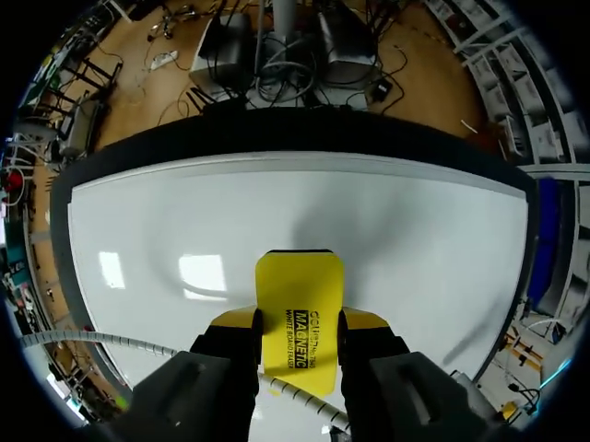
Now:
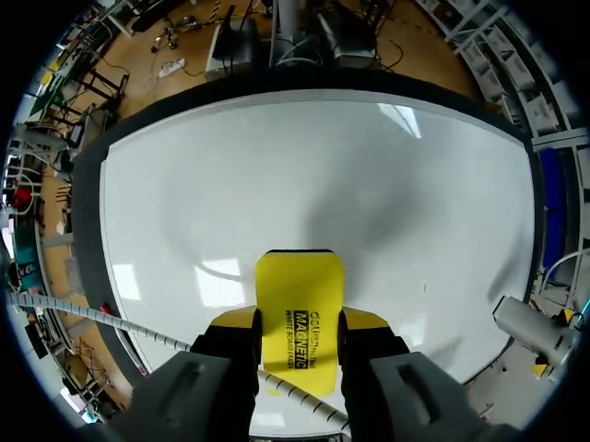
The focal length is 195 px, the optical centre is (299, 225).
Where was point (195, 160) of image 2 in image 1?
[135, 236]
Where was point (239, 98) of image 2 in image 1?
[168, 165]
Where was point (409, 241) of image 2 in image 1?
hidden
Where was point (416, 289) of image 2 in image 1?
hidden
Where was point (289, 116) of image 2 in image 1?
[216, 197]
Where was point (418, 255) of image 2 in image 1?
hidden
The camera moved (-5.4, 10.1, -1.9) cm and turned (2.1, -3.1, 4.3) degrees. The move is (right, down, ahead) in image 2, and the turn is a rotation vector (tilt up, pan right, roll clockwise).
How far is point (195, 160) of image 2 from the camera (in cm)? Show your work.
In image 1: (135, 236)
Lens distortion: too large to triangulate
Depth ≈ 18.1 cm
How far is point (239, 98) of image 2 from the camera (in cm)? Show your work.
In image 1: (168, 165)
Lens distortion: too large to triangulate
Depth ≈ 17.8 cm
